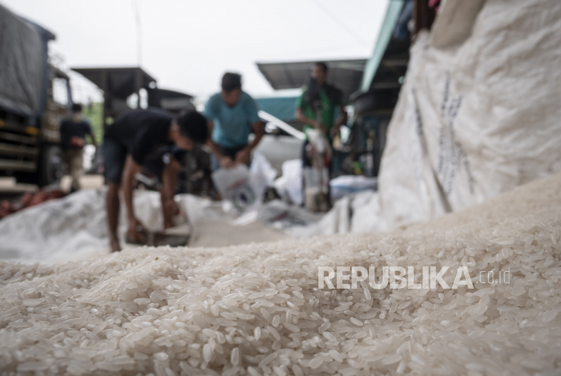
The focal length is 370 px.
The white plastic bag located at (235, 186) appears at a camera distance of 3.86m.
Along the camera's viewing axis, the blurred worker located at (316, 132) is 3.92m out.
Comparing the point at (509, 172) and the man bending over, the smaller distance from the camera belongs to the point at (509, 172).
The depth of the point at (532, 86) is 1.88m.
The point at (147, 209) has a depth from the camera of 3.92m.
